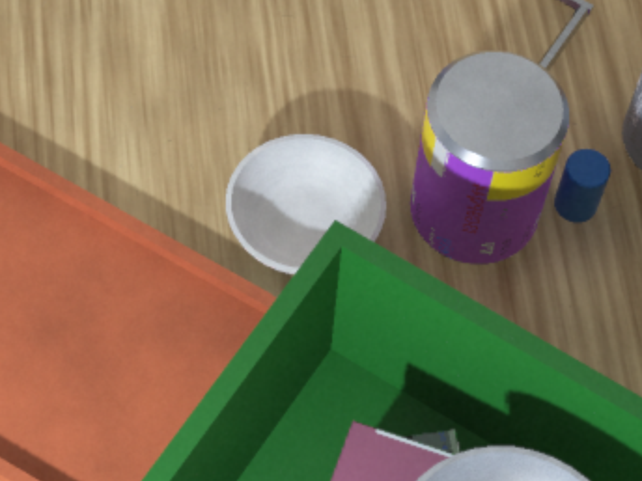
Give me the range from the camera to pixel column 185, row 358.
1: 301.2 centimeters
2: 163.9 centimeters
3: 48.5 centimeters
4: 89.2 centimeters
4
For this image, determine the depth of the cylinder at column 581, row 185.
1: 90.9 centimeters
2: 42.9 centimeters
1
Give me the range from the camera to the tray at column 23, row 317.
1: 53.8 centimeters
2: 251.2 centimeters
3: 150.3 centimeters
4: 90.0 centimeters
4
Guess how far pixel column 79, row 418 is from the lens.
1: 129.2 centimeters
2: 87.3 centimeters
2
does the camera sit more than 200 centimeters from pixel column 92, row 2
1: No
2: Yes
1
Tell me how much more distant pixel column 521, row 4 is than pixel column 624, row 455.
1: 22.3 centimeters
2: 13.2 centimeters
1
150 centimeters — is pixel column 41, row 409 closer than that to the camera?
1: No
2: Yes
2
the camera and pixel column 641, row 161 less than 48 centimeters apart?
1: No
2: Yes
1
